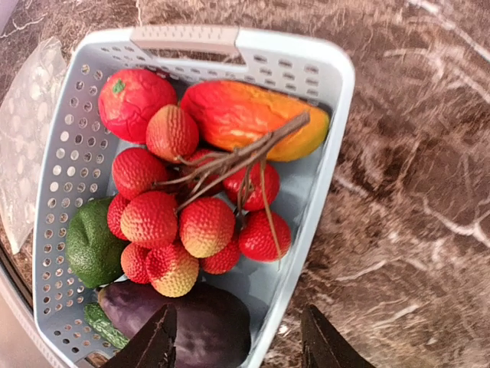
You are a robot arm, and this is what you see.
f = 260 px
Prompt: Would a robot that believes the green cucumber @ (104, 326) is further right than the dark purple eggplant @ (199, 318) in this view be mistaken?
Response: Yes.

Prompt: If only the left half of the picture were kept, would the red round fruit @ (134, 99) be cropped out?
Response: No.

Prompt: Going to the dark purple eggplant @ (199, 318) after the green cucumber @ (104, 326), would the gripper head left or right?
Response: Right.

Prompt: For a person standing where the camera is and facing the same way, which hand, left or right, is nearer to the red round fruit @ (134, 99)?
Response: Left.

Prompt: If the photo is revealed on screen with a downward wipe, which of the red round fruit @ (134, 99) or the green cucumber @ (104, 326) shows up first?
Response: The red round fruit.

